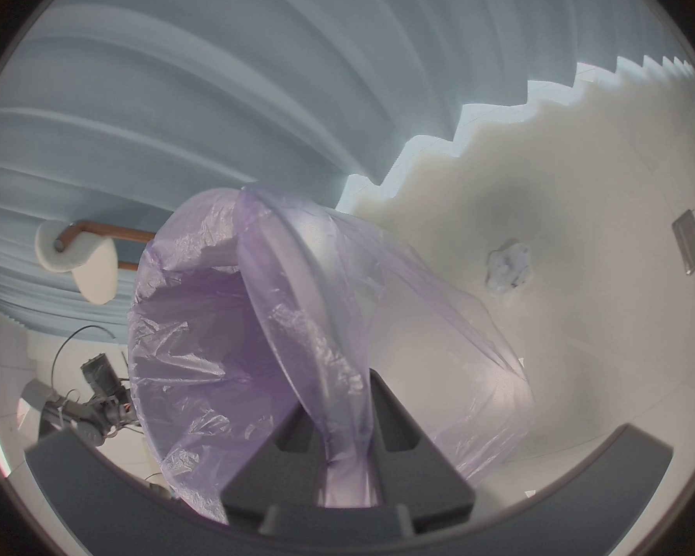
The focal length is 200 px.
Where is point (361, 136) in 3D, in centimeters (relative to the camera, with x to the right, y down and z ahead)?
(3.0, -30.8, 38.0)

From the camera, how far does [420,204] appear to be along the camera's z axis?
477 millimetres

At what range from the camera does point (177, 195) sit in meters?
0.382

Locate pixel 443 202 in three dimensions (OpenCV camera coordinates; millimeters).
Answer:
(232, -183, 440)

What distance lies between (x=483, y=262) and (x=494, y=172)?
21.9cm

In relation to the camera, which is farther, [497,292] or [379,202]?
[379,202]

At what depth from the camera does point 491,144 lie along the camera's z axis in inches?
14.37

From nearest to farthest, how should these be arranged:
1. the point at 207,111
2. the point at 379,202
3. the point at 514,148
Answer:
1. the point at 207,111
2. the point at 514,148
3. the point at 379,202

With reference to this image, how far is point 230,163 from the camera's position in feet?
1.131

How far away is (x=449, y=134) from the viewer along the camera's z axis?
0.388 meters

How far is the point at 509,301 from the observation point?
0.310 m

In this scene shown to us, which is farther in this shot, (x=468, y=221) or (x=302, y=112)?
(x=468, y=221)

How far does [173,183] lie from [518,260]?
74.3cm

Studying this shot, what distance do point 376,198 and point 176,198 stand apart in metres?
0.543

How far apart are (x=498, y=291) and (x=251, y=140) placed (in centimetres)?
58.3

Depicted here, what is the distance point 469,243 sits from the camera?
1.287ft

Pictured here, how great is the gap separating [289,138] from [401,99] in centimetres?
27.0

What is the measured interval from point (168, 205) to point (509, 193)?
0.797m

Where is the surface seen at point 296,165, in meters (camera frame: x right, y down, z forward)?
(-0.127, -0.279, 0.448)

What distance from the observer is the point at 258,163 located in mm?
387

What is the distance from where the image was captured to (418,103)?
0.326 m

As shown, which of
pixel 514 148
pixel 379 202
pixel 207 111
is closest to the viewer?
pixel 207 111

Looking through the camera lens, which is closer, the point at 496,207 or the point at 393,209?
the point at 496,207
